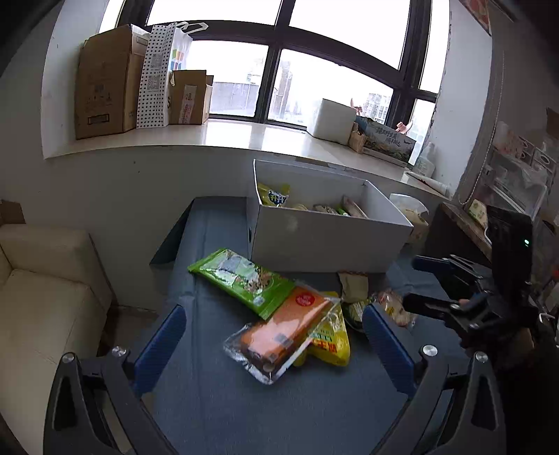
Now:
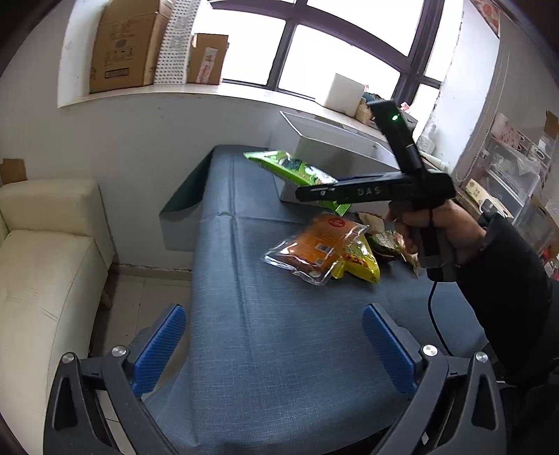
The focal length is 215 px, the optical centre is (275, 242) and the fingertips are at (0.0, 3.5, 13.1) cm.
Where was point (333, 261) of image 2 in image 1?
[291, 353]
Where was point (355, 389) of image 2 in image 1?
out of view
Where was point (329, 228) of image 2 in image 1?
[295, 308]
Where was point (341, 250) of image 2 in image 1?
[302, 337]
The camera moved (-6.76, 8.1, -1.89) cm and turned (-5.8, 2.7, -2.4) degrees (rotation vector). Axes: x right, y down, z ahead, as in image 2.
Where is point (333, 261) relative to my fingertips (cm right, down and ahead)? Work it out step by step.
In image 1: (291, 353)
Lens distortion: too large to triangulate
Estimated depth ≈ 24.9 cm
Right of the camera ≈ 6.9 cm
Down from the camera ≈ 2.2 cm
Offset = (right, down, depth) - fingertips = (6.9, 2.2, 24.9) - (0.0, 3.5, 13.1) = (6.9, -1.3, 11.8) cm
Between the fingers? no
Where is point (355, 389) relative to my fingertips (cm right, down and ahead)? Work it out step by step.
In image 1: out of view, so can't triangulate
Estimated depth ≈ 16.7 cm
Right of the camera ≈ 7.9 cm
Down from the camera ≈ 14.5 cm
Offset = (right, down, depth) - fingertips = (7.9, 14.5, 16.7) - (0.0, 3.5, 13.1) = (7.9, 11.0, 3.6) cm
Between the fingers? no
